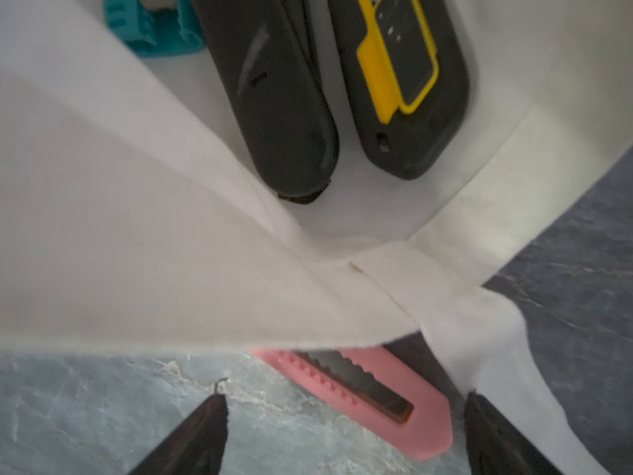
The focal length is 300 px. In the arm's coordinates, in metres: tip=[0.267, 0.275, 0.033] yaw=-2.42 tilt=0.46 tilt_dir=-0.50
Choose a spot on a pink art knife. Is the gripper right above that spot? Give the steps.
Pink art knife: pixel (380, 406)
Spot straight below the gripper: (349, 395)
Error right in the image ≈ 0.010 m
Error up in the image ≈ -0.005 m
Image right, in the arm's axes = (cos(yaw), sin(yaw)) = (cos(-2.42), sin(-2.42)) = (-0.751, -0.661)
Image up, in the arm's axes = (-sin(yaw), cos(yaw)) = (0.661, -0.751)
Move = error right * image right + error up * image up = 0.010 * (-0.751, -0.661) + (-0.005) * (0.661, -0.751) = (-0.011, -0.003) m
Target = tip + move = (0.267, 0.275) + (-0.011, -0.003) = (0.256, 0.272) m
Length of the move = sqrt((-0.011)^2 + (-0.003)^2) = 0.011 m
Lined up (within 0.02 m)? 0.011 < 0.02, so yes
